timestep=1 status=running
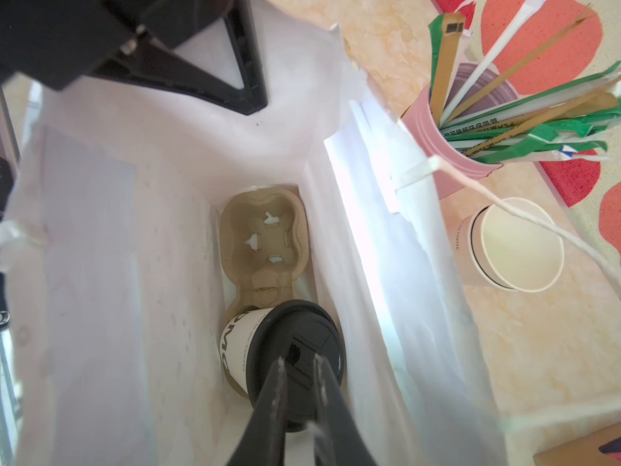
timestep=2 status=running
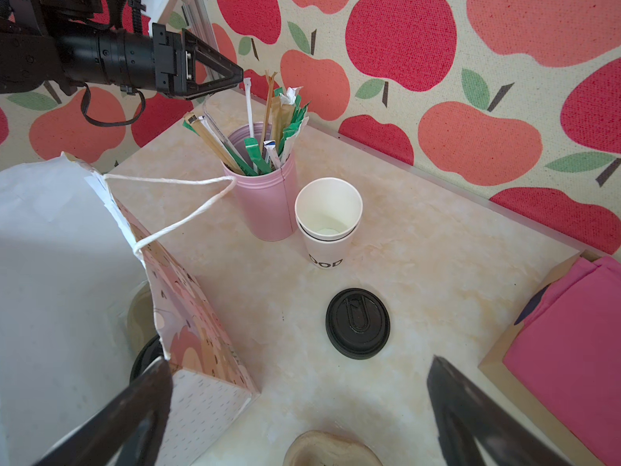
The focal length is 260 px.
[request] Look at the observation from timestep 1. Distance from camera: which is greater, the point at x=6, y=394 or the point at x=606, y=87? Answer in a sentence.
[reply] When the point at x=6, y=394 and the point at x=606, y=87 are compared by camera distance, the farther is the point at x=6, y=394.
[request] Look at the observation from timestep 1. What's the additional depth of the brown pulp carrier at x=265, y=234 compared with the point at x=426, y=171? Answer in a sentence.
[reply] The distance from the camera to the brown pulp carrier at x=265, y=234 minus the distance to the point at x=426, y=171 comes out to 21.3 cm.
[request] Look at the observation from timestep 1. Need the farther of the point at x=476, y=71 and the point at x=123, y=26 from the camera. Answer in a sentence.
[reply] Of the point at x=476, y=71 and the point at x=123, y=26, the one sitting further away is the point at x=476, y=71.
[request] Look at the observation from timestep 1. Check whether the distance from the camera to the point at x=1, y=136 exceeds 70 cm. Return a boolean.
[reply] False
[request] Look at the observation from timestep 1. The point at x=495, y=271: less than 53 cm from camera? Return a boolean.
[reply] True
